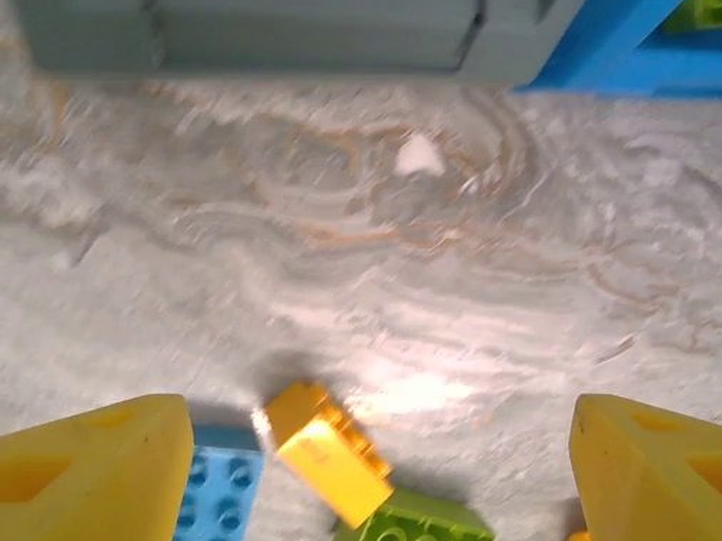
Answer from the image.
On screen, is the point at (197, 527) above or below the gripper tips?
In the image, the point at (197, 527) is below the gripper tips.

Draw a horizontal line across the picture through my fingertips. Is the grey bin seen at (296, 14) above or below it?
The grey bin seen at (296, 14) appears above the fingertips in the picture.

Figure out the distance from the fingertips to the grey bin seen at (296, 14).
Around 10.7 centimeters to the grey bin seen at (296, 14).

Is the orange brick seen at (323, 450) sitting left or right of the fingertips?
From what I can see, left.

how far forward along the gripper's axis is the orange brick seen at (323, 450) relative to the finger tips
Roughly 7.5 centimeters ahead of the tips.

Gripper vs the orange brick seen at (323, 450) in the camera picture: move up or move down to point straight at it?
Nudge it down.

